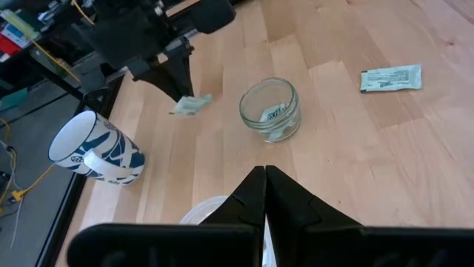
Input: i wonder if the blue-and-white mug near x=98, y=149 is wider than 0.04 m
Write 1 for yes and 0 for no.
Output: 1
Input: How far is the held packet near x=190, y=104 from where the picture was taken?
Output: 0.299 m from the camera.
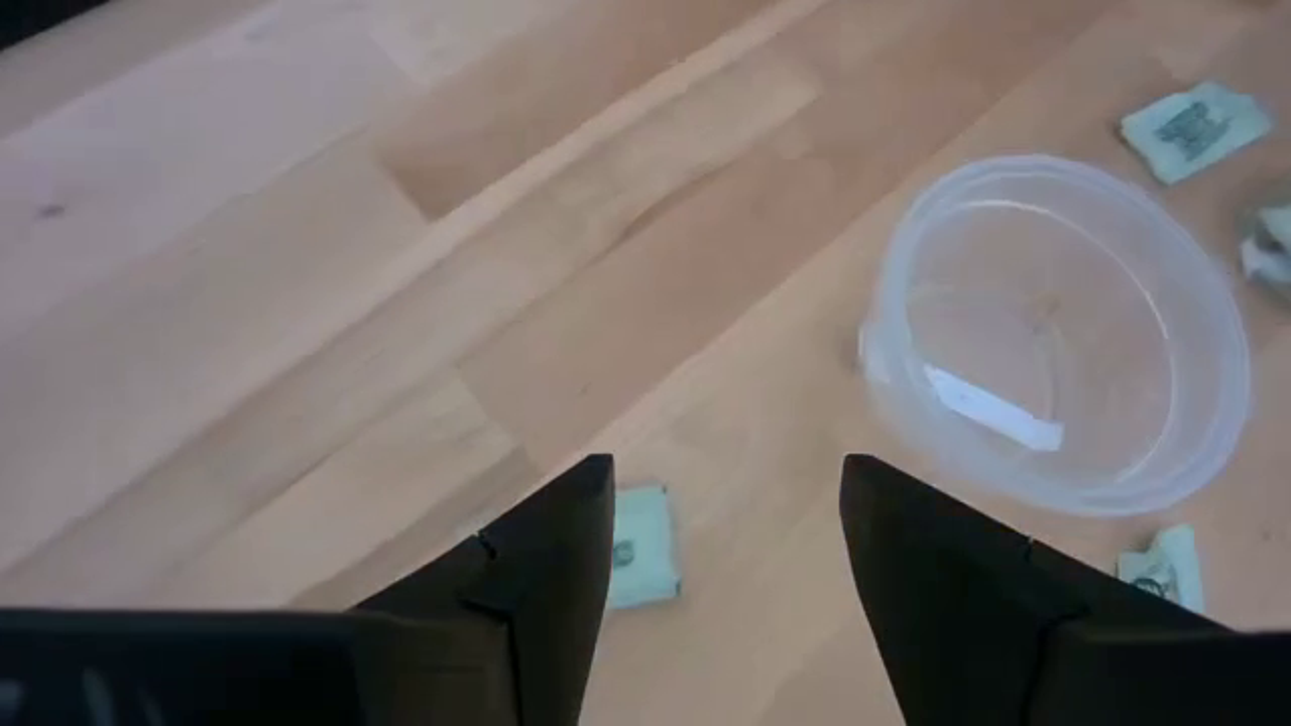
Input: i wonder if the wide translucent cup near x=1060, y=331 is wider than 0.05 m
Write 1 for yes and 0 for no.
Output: 1
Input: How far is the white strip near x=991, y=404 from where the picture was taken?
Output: 0.226 m from the camera.
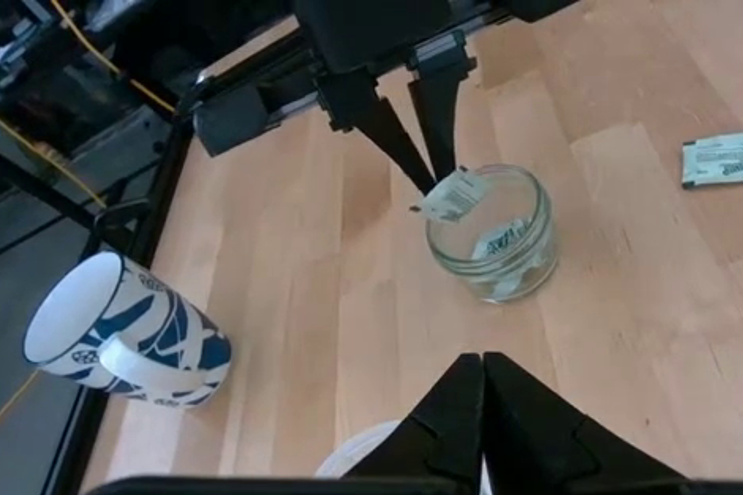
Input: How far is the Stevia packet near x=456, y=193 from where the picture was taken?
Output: 0.269 m from the camera.
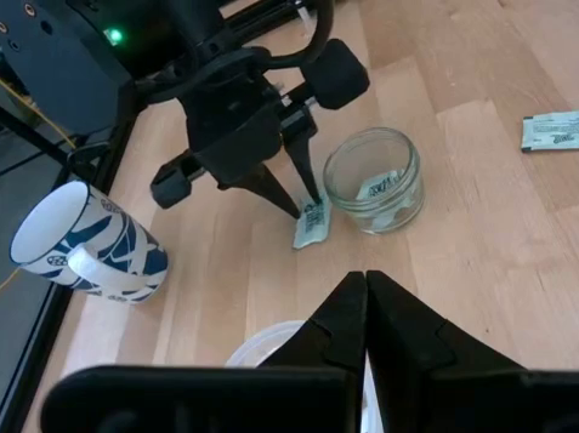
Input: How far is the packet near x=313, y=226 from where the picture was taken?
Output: 0.341 m from the camera.
